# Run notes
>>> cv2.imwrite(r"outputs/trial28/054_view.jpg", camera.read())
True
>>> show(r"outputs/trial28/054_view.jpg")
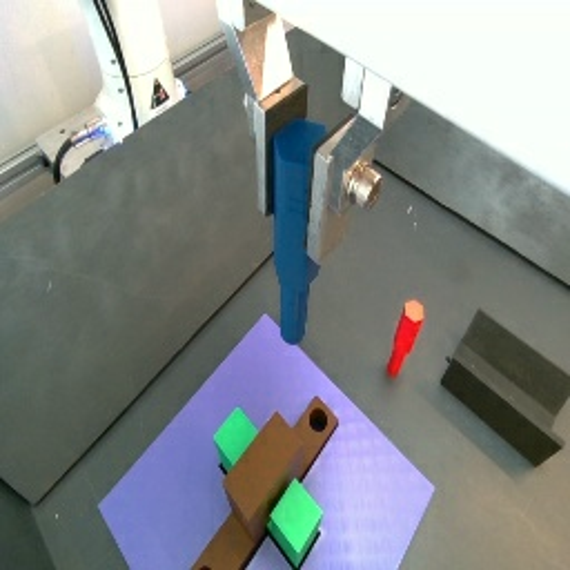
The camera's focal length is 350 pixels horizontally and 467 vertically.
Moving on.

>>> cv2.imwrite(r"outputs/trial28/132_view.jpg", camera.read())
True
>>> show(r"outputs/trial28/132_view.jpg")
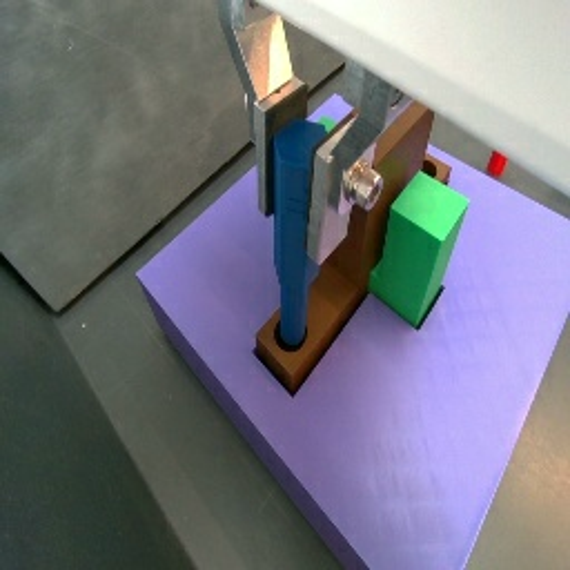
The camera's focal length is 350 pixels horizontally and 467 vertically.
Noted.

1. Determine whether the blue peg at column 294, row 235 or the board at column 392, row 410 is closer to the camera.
blue peg
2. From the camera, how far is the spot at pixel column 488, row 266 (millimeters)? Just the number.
230
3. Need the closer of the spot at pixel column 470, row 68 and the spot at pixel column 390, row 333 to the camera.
spot at pixel column 470, row 68
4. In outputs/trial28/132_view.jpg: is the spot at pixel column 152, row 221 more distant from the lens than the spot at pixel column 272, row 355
Yep.
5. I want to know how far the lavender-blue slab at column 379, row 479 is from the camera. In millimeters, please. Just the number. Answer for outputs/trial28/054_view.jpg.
337
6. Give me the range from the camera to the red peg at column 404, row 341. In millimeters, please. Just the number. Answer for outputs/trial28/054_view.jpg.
395
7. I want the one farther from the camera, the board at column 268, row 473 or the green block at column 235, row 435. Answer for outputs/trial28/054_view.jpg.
green block
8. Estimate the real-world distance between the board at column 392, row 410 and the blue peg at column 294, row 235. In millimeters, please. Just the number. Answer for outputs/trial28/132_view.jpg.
95
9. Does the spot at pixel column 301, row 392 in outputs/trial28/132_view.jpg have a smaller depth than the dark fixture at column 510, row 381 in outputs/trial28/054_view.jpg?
Yep.
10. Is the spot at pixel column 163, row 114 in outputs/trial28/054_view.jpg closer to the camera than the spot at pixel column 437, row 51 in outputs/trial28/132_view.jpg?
Nope.
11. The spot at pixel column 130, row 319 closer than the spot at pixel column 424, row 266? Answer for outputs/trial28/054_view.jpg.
Yep.
